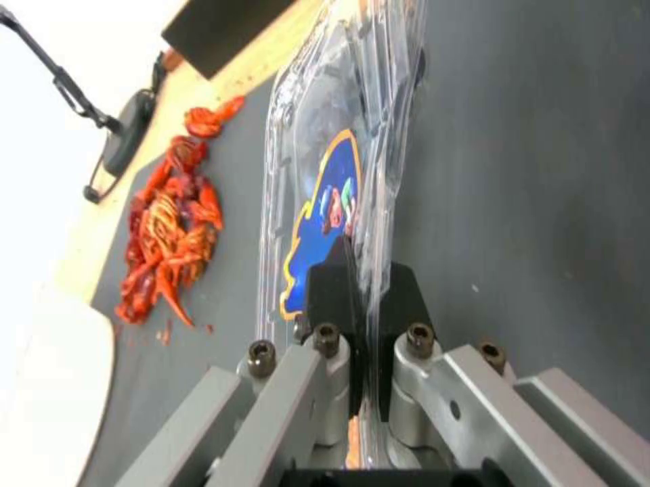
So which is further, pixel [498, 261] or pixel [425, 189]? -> Pixel [425, 189].
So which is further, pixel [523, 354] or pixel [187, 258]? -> Pixel [187, 258].
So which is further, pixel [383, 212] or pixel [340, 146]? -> Pixel [340, 146].
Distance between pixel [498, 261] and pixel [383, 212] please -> 8.2 centimetres.
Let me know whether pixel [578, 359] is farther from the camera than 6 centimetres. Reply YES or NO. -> YES.
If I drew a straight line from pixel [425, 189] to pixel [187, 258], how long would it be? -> 23.6 centimetres.
